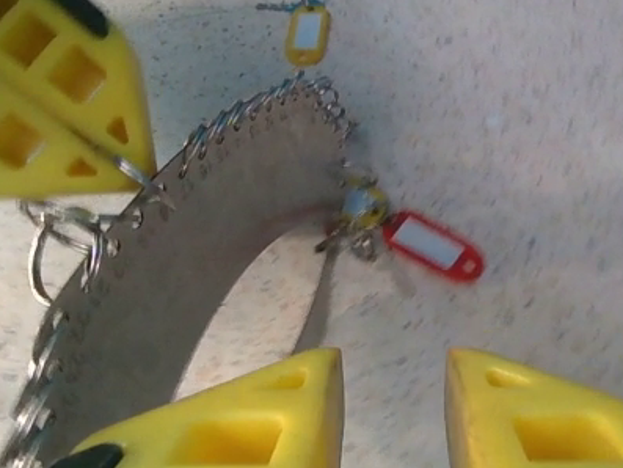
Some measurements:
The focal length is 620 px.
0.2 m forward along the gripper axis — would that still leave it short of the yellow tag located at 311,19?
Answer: Yes
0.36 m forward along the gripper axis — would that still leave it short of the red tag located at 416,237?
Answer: No
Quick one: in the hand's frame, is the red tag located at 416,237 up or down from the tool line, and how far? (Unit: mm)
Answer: Down 88 mm
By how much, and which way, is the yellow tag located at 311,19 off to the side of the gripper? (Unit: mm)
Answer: Left 47 mm
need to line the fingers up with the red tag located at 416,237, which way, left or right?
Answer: Right
